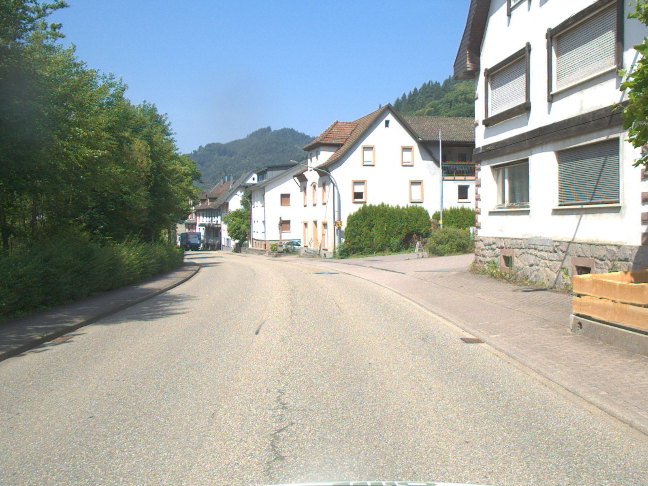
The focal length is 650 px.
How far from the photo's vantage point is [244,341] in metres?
9.84

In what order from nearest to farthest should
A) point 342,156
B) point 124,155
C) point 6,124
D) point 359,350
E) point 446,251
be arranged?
point 359,350, point 6,124, point 124,155, point 446,251, point 342,156

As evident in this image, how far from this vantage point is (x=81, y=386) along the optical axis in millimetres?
7369

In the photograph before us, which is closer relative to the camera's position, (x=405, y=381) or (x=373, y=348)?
(x=405, y=381)

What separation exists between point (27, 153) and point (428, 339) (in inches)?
518

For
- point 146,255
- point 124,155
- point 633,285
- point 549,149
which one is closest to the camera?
point 633,285

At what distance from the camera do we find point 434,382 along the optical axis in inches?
281

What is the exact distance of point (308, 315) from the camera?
1343 centimetres

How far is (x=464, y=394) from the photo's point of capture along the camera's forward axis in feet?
21.6

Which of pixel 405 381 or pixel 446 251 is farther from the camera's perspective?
pixel 446 251

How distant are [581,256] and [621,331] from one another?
272 inches

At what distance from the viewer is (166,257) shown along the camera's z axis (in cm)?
3082

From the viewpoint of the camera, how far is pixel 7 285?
12761mm

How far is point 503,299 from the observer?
49.0ft

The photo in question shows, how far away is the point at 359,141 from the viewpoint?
5314 centimetres

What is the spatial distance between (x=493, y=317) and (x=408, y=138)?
43.3 metres

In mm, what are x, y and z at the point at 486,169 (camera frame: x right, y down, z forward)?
(5276, -2281, 21031)

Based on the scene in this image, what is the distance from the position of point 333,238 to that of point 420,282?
104ft

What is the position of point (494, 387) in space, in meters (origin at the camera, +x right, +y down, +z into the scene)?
(1.81, 1.46, 6.89)

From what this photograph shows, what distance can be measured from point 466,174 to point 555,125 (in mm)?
43648

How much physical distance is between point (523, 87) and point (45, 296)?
44.2ft

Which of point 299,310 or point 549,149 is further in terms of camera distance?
point 549,149

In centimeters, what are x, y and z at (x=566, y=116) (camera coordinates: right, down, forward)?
(591, -293, 1566)
